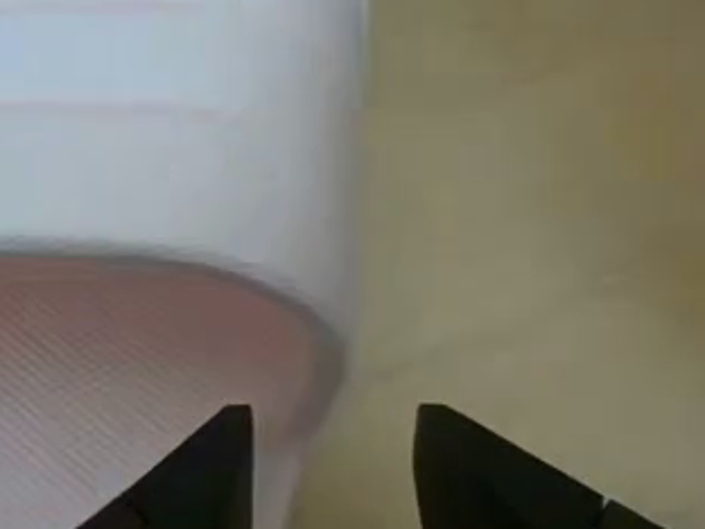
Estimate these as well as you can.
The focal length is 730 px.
Operator: depth of the point at <509, 401>
Measure in centimeters. Roughly is fine. Just the number.
Robot: 15
Operator: In three-dimensional space, how far apart are the point at <676, 473> and the point at <111, 80>? Measure in centimeters. Roughly is fine. Just the number.
Robot: 13
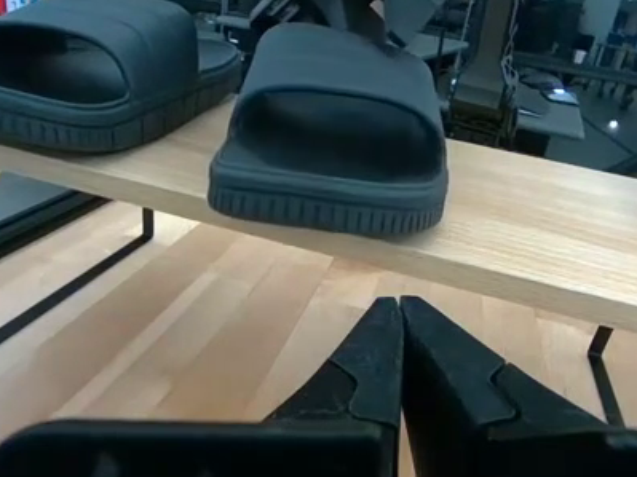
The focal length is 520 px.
Operator: depth of the point at <398, 147>
Measure in centimeters. Roughly is fine. Just the number.
Robot: 21
Operator: In three-dimensional space, how far apart are the point at <605, 396> and the point at <144, 380>? Measure in centimeters. Roughly is fine. Just the number.
Robot: 33
